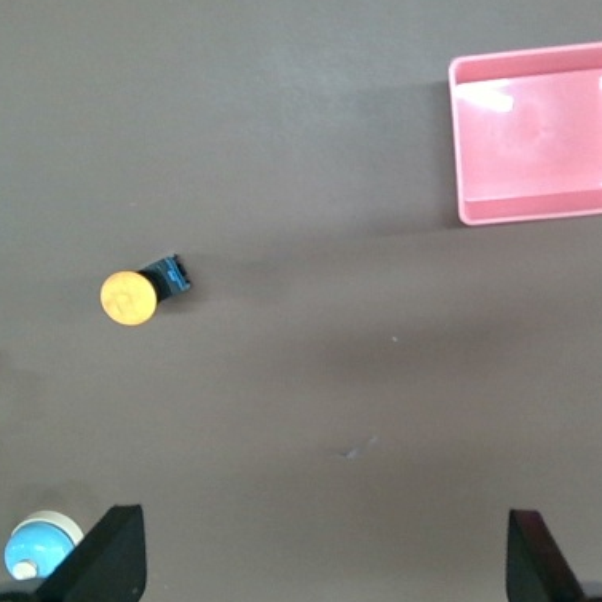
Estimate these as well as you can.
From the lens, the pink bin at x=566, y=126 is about 46.9 centimeters away.
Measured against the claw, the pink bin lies right.
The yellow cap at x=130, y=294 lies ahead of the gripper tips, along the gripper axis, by 27.3 centimeters.
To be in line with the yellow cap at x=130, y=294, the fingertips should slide 15.6 centimeters to the left.
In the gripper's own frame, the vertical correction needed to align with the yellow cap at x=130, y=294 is 3.3 centimeters up.
